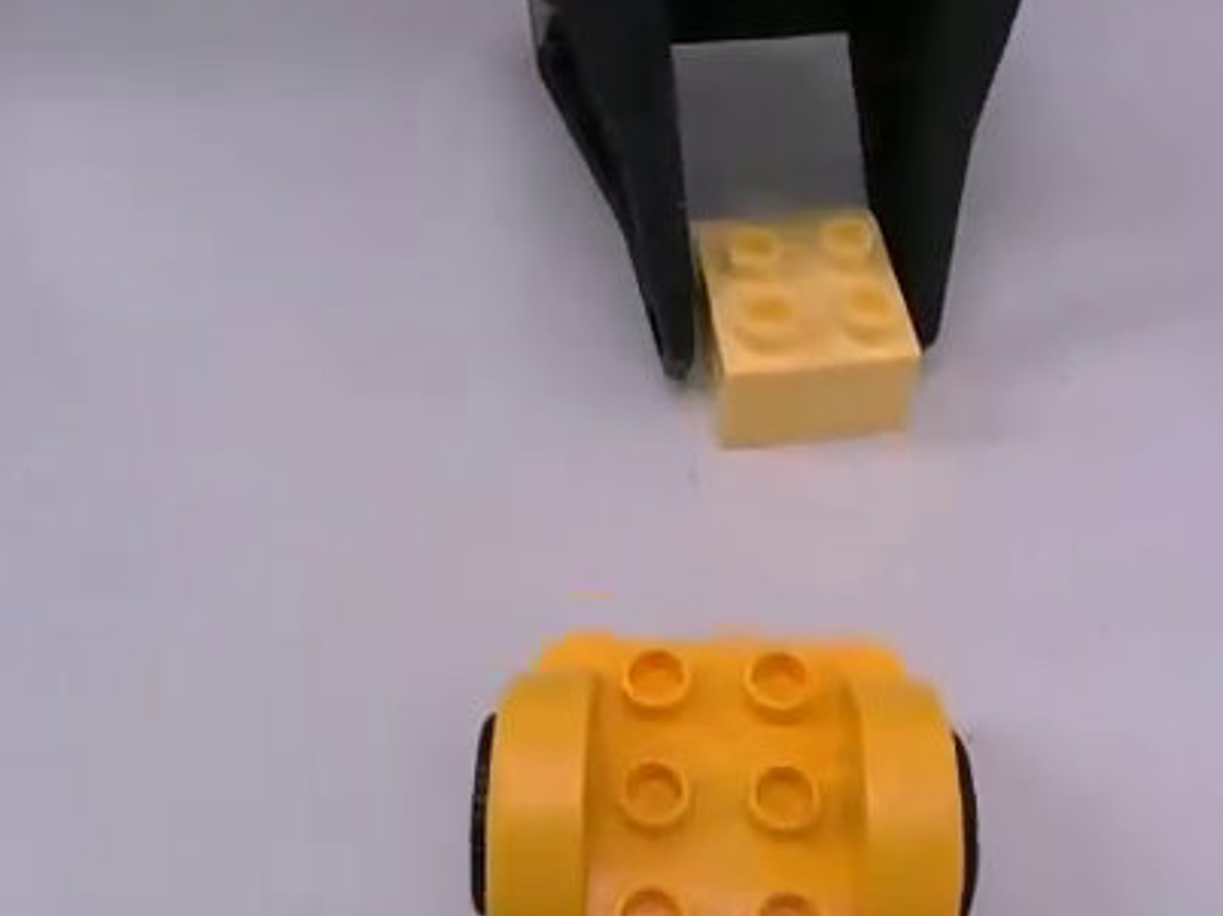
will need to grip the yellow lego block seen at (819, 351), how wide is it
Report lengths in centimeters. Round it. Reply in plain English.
The width of the yellow lego block seen at (819, 351) is 3 cm.
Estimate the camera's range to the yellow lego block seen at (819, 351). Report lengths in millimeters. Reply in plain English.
The camera is separated from the yellow lego block seen at (819, 351) by 191 mm.
